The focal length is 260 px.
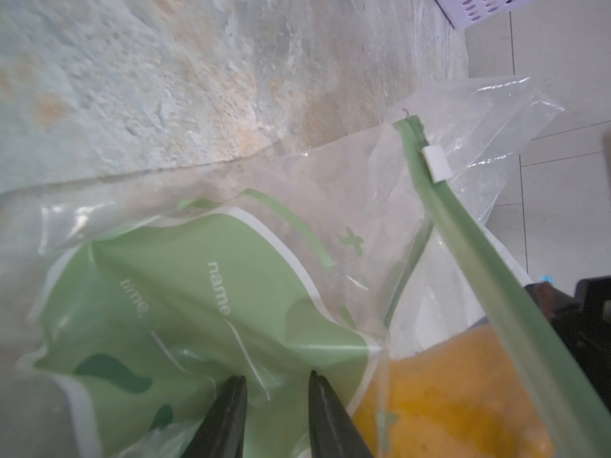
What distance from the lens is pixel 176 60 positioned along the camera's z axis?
8.3 centimetres

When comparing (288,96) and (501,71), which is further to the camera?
(501,71)

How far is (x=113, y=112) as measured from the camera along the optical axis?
0.224 feet

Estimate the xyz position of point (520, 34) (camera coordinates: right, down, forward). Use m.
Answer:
(0.302, -0.260, 0.412)

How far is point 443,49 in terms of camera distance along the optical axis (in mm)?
304

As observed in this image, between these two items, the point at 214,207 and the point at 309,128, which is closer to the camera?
the point at 214,207

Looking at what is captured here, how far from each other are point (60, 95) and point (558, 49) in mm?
561

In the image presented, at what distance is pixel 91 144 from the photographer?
0.064 metres

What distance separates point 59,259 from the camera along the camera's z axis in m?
0.060

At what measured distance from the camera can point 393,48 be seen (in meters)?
0.212

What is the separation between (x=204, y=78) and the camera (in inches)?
3.57

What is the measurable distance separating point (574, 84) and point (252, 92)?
504mm

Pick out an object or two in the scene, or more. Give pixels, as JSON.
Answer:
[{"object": "green label", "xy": [199, 285]}, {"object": "white slider", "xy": [435, 164]}, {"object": "green zip strip", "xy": [497, 278]}]

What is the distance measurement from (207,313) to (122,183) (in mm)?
46

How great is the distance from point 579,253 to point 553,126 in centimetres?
20.1

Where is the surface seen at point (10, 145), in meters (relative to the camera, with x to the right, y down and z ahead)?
(-0.068, -0.018, 0.052)

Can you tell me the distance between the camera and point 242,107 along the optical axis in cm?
10.4

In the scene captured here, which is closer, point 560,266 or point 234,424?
point 234,424
